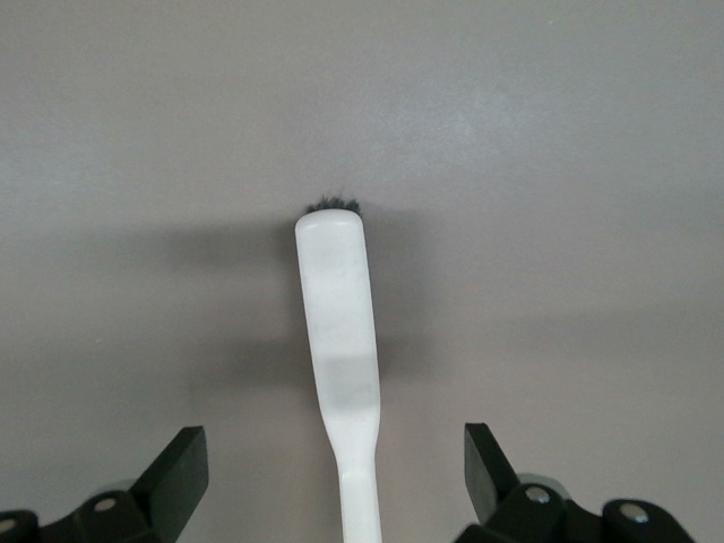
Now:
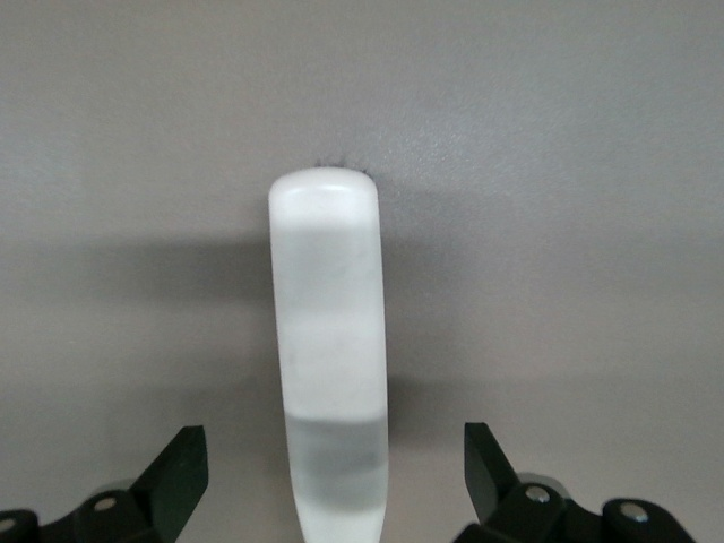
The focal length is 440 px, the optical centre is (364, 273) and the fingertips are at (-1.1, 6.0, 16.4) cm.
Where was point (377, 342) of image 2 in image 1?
[368, 315]
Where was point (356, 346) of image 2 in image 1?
[354, 317]
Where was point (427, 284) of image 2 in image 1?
[402, 272]
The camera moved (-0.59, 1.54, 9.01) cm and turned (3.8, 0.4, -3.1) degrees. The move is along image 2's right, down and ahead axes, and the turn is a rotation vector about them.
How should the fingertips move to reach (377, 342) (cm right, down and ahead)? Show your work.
Same point in image 1: (368, 315)
Lens distortion: small
Without the rotation = (368, 315) rotated by (-3.8, -0.4, 3.1) degrees = (362, 345)
Shift in x = 362 − 377 = -15 px
Pixels from centre = 362 − 364 = -2 px
Depth = (focal length × move right − pixels from centre × move ahead) / shift = (440 × (-0.59) − (-2) × 9.01) / (-15) = (-259.6 − (-18.02)) / (-15) = -241.58 / (-15) = 16.1 cm
Right of the camera = (x − centre x) × depth / focal length = (377 − 364) × 16.1 / 440 = 0.5 cm
Down from the camera = (y − centre y) × depth / focal length = (342 − 273) × 16.1 / 440 = 2.5 cm
From the fingertips = (right, down, depth) − fingertips = (0.5, 2.5, 16.1) − (-1.1, 6.0, 16.4) = (1.6, -3.5, -0.3) cm
Would the fingertips close on that exact spot? no
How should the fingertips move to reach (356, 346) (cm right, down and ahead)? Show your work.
Same point in image 1: (354, 317)
Lens distortion: small
Without the rotation = (354, 317) rotated by (-3.8, -0.4, 3.1) degrees = (348, 346)
Shift in x = 348 − 356 = -8 px, too small to triangulate
Estimated depth ≈ 15.5 cm
Right of the camera = (x − centre x) × depth / focal length = (356 − 364) × 15.5 / 440 = -0.3 cm
Down from the camera = (y − centre y) × depth / focal length = (346 − 273) × 15.5 / 440 = 2.6 cm
From the fingertips = (right, down, depth) − fingertips = (-0.3, 2.6, 15.5) − (-1.1, 6.0, 16.4) = (0.8, -3.4, -0.9) cm
Would the fingertips close on that exact spot? no
